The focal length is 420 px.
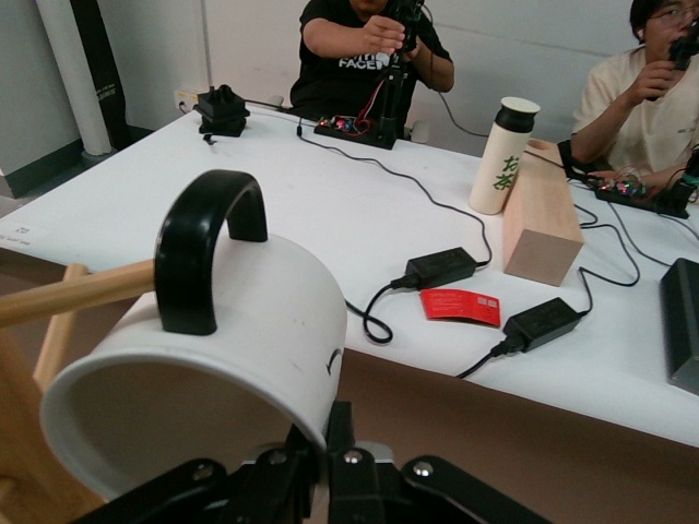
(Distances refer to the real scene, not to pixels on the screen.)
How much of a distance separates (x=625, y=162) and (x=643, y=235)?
651 millimetres

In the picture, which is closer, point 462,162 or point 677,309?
point 677,309

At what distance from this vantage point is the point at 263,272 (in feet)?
0.459

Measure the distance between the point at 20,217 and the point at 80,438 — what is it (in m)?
0.687

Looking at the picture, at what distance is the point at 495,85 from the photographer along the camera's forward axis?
5.675ft

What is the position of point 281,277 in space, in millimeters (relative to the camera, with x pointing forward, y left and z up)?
(142, 24, -4)

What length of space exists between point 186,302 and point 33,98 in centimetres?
225.5

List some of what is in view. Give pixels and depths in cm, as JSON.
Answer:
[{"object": "black handle", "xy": [203, 247], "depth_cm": 10.2}, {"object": "white table", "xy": [328, 207], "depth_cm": 78.1}, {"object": "rack peg", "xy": [76, 292], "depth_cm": 11.6}]

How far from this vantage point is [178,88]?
2.080m

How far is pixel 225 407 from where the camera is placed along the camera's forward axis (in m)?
0.173

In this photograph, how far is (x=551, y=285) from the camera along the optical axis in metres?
0.688

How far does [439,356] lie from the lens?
0.547 m

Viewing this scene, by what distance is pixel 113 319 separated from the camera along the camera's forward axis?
0.520m

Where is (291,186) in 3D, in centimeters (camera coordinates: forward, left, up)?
(82.3, 12.1, 15.7)

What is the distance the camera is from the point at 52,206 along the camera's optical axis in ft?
2.239

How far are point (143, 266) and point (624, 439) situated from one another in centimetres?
55.0

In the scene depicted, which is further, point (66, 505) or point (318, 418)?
point (66, 505)

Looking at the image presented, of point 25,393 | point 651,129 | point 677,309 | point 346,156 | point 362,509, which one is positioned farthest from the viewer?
point 651,129
